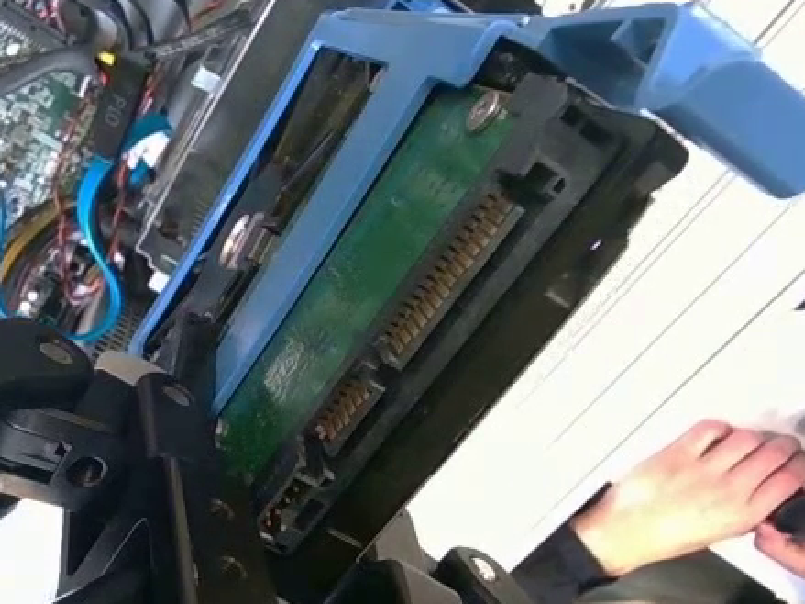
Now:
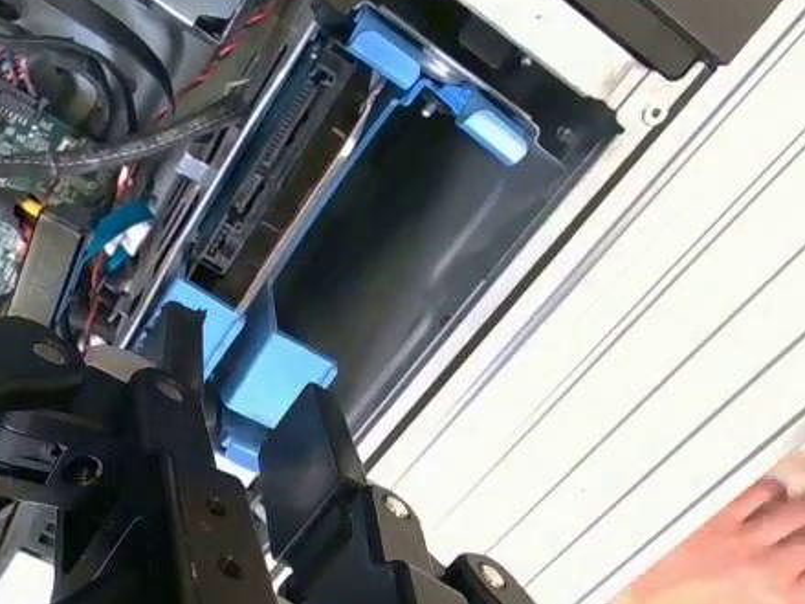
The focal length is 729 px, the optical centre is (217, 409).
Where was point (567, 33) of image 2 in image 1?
out of view
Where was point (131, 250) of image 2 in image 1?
[150, 163]
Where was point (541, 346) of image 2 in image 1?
hidden
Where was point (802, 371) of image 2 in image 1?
[741, 288]
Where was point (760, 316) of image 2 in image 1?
[702, 236]
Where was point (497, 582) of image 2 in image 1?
on the gripper
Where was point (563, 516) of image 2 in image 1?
[534, 427]
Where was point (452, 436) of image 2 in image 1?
hidden
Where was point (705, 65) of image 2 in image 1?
out of view
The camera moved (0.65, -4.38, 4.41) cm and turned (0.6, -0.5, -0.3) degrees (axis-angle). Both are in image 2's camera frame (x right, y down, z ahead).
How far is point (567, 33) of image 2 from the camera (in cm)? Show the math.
In image 1: out of view, so can't triangulate
Depth ≈ 14.4 cm
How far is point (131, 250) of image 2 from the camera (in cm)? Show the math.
In image 1: (150, 163)
Lens distortion: small
Corrected for the turn = (150, 163) rotated by (-0.6, 0.5, 0.3) degrees = (158, 171)
Disparity in y = 171 - 250 = -79 px
Pixels from centre = 171 - 409 = -238 px
Depth = (focal length × move down - pixels from centre × move ahead) / disparity = (729 × (-4.38) - (-238) × 4.41) / (-79) = (-3193.02 - (-1049.58)) / (-79) = -2143.44 / (-79) = 27.1 cm
